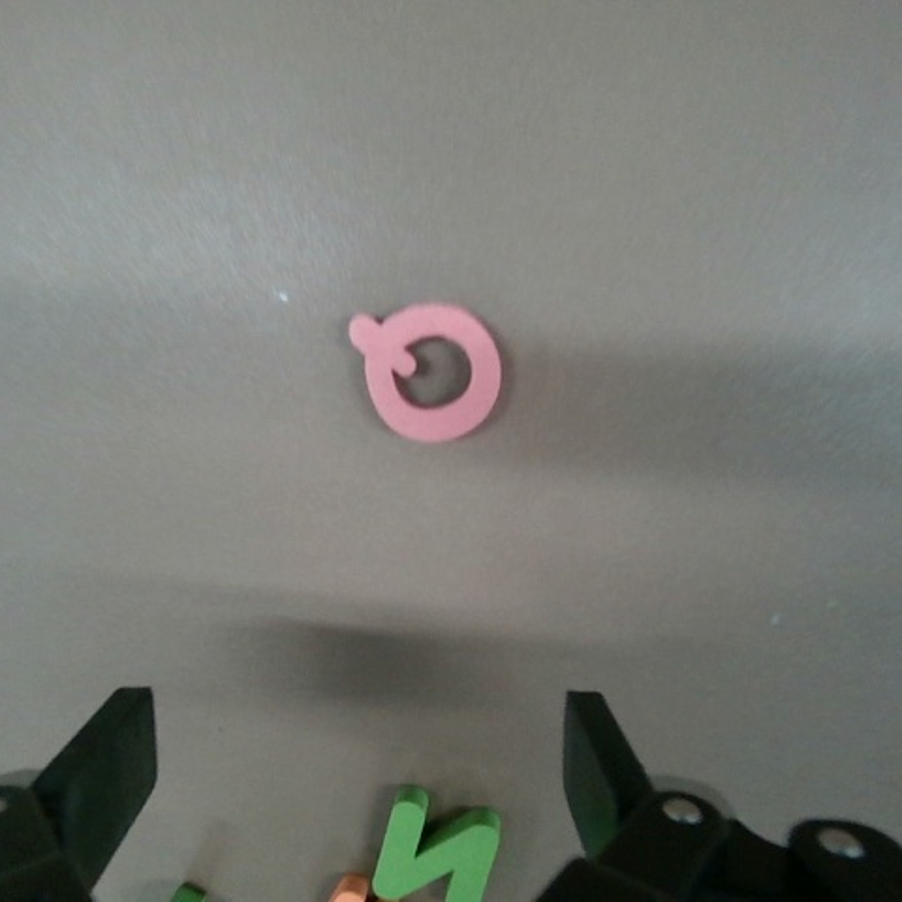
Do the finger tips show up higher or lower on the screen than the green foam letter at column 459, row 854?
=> higher
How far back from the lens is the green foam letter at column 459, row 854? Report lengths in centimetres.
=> roughly 19.6 centimeters
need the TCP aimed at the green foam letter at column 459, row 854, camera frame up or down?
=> down
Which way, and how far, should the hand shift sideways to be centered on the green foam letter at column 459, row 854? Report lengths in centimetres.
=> right: 2.5 centimeters
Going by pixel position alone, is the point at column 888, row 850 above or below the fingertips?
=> below
